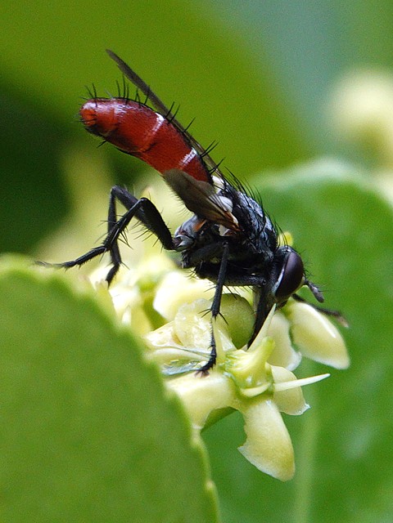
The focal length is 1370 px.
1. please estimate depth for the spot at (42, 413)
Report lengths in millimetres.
31mm
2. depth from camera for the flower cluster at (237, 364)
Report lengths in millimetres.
38mm
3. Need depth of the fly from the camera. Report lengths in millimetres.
44mm
